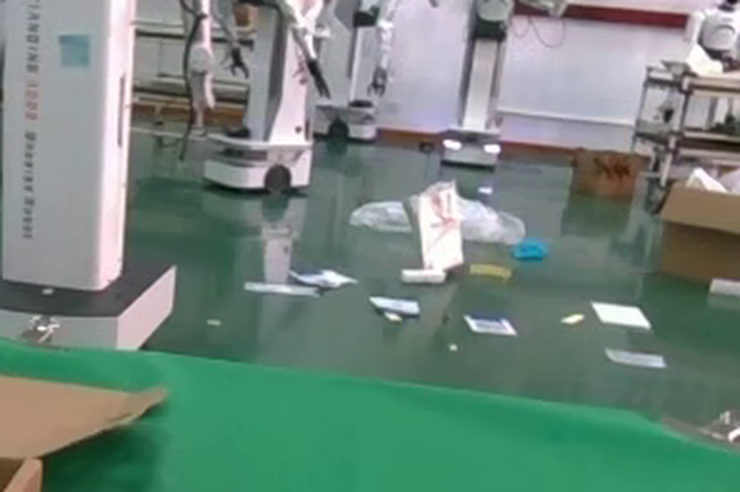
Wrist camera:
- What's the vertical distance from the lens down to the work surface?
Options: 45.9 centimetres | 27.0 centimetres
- 27.0 centimetres
